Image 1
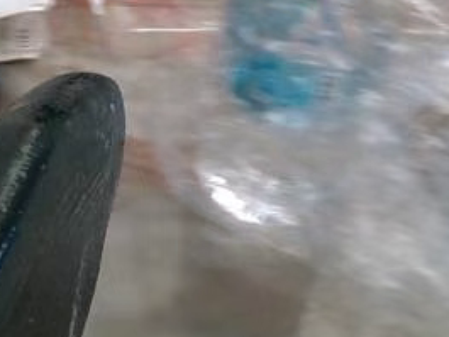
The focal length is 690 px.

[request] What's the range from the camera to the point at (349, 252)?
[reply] around 21.6 cm
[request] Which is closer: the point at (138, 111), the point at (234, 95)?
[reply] the point at (234, 95)
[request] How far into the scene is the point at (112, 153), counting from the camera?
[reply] around 9.6 cm
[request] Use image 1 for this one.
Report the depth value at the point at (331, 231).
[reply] around 22.3 cm
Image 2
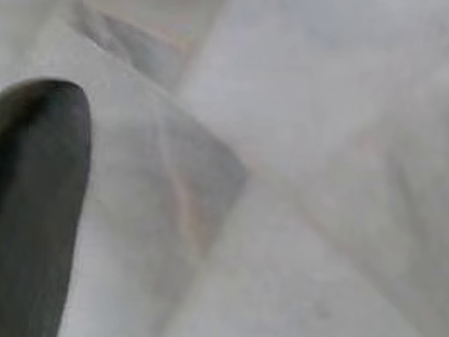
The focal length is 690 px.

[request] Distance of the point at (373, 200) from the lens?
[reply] around 69.3 cm
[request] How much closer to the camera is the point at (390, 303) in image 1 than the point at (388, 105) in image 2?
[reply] 50.7 cm
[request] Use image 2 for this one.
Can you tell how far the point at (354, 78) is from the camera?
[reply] around 72.0 cm
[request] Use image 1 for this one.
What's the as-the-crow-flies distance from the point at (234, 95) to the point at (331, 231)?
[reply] around 6.5 cm
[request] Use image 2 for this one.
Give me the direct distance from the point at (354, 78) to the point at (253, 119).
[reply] around 11.7 cm
